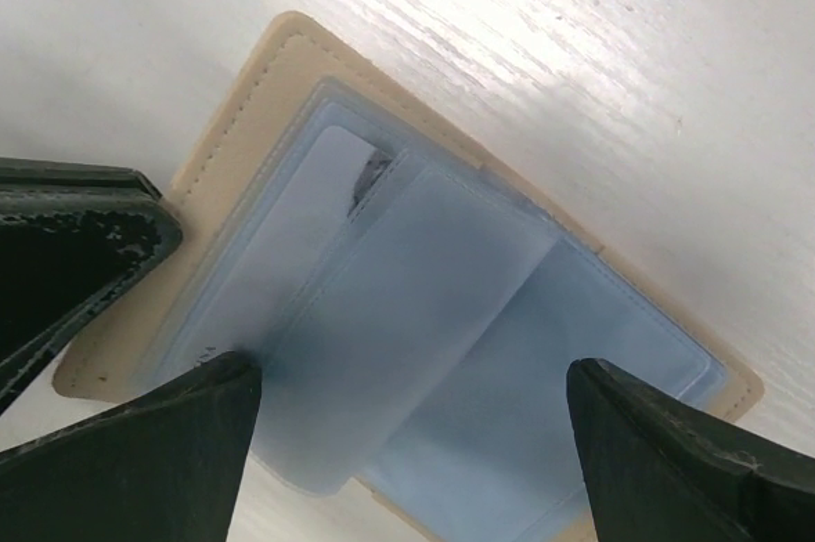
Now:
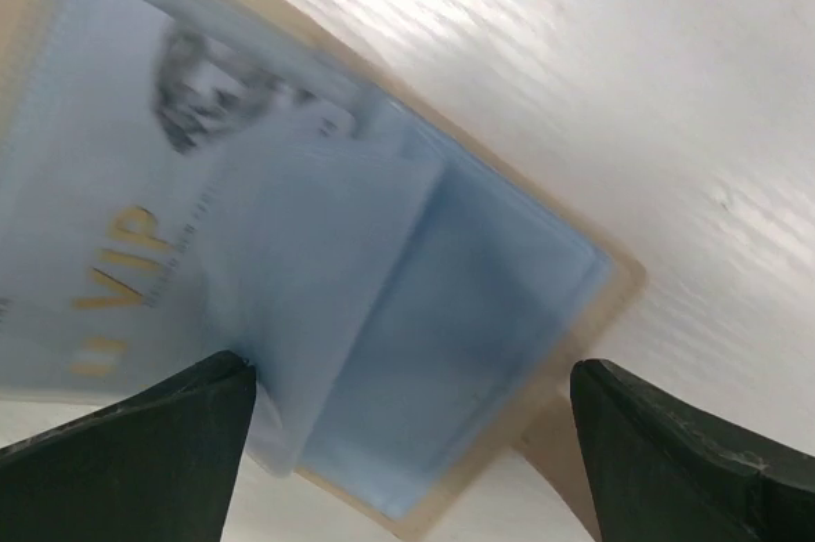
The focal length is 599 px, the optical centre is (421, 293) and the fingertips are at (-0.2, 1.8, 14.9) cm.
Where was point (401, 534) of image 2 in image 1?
out of view
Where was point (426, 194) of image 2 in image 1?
[532, 262]
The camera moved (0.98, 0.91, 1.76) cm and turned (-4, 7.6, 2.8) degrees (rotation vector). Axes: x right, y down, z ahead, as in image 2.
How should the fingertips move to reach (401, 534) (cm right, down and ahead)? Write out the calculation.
In image 1: out of view, so can't triangulate
Depth ≈ 18.4 cm
Right of the camera = (x - centre x) × depth / focal length = (401 - 421) × 18.4 / 599 = -0.6 cm
Down from the camera = (y - centre y) × depth / focal length = (534 - 293) × 18.4 / 599 = 7.4 cm
Offset = (right, down, depth) - fingertips = (-0.6, 7.4, 18.4) - (-0.2, 1.8, 14.9) = (-0.4, 5.6, 3.5) cm
Would the fingertips close on that exact spot? no
